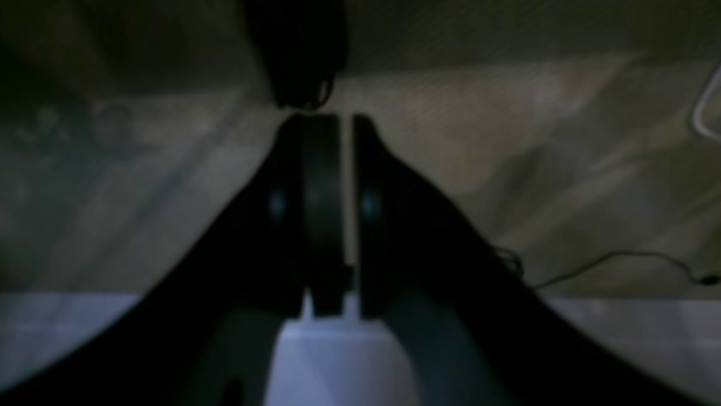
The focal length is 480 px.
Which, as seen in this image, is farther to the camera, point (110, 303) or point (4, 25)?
point (110, 303)

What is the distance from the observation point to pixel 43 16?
65.0cm

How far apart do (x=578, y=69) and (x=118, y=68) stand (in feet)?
2.206

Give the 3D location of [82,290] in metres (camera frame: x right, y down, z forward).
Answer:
(-0.707, 0.221, 1.195)

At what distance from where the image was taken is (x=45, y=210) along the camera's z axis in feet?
3.220

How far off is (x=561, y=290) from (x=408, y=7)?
0.784 meters

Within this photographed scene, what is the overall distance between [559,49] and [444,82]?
0.515ft

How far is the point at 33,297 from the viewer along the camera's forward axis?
1210mm

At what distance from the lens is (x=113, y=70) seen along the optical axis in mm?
712

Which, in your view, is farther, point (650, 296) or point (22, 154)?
point (650, 296)

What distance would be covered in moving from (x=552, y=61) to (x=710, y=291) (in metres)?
0.765

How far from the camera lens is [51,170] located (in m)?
0.894

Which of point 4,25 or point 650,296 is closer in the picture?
point 4,25

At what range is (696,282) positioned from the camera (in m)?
1.061

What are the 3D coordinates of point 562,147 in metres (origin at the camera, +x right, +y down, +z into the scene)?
(0.324, -0.091, 0.780)

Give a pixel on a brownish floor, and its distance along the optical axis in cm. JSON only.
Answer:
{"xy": [568, 134], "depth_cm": 76.0}

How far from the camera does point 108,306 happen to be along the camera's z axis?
3.925 ft

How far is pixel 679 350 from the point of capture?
1.072 metres
